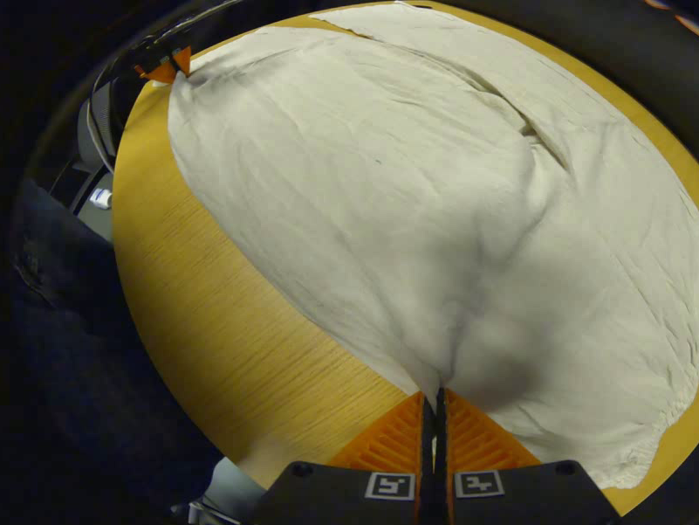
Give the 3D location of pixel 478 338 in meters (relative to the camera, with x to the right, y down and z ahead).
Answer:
(0.069, 0.047, 0.135)

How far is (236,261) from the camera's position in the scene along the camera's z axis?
166mm

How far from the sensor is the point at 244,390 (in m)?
0.147

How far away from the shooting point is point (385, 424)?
103 millimetres

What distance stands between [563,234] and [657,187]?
0.592 feet

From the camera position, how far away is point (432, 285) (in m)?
0.143

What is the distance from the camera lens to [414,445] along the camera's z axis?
83 millimetres

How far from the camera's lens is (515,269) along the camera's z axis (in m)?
0.140

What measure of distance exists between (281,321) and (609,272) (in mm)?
218

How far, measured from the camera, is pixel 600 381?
111 mm

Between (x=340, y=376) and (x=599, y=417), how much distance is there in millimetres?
180

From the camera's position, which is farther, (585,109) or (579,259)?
(585,109)

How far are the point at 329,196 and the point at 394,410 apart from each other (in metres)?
0.137

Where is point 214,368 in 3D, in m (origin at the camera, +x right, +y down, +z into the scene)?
(-0.091, 0.071, 0.152)

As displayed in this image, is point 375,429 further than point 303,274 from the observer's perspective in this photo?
No

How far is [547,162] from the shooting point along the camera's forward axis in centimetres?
15.7

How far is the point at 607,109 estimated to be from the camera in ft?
0.576

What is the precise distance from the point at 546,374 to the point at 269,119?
28.4cm

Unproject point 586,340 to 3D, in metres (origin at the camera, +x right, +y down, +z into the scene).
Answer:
(0.145, 0.056, 0.121)

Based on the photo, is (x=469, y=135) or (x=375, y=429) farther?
(x=469, y=135)

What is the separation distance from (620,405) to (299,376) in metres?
0.224
